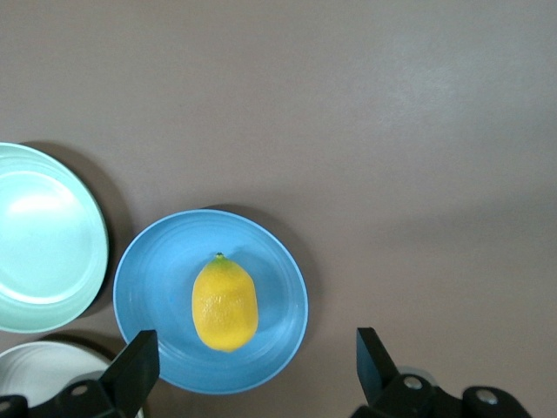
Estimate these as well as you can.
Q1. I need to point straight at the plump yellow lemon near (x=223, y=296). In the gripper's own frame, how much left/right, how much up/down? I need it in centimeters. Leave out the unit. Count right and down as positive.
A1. -4, 3

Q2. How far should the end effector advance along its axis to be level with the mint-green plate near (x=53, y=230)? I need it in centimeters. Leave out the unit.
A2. 19

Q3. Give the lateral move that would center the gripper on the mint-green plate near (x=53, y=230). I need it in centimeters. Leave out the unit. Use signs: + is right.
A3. -23

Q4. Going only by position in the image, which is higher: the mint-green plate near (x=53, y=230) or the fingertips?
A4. The mint-green plate near (x=53, y=230)

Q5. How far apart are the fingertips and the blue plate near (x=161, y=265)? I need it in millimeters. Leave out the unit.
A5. 210

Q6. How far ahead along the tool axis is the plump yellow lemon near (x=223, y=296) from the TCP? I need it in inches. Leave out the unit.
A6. 5

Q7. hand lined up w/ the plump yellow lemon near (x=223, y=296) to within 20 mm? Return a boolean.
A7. False

